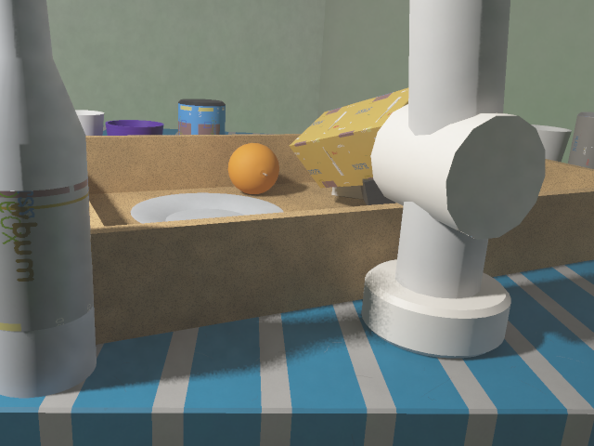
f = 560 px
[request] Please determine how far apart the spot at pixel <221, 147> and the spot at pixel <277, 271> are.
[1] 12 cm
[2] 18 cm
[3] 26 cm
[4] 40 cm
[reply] 4
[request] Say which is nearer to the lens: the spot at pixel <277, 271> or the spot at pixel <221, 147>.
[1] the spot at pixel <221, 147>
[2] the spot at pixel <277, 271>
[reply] 2
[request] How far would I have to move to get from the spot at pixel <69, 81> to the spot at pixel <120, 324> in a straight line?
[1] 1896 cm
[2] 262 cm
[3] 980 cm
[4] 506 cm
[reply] 2
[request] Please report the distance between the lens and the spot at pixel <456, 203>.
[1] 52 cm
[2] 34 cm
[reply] 2
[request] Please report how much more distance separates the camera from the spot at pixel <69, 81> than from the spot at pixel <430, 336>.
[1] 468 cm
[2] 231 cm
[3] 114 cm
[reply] 2
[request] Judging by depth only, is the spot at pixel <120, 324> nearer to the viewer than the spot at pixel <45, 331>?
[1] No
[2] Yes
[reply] 1
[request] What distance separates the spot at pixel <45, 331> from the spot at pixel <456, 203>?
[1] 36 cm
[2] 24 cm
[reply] 2
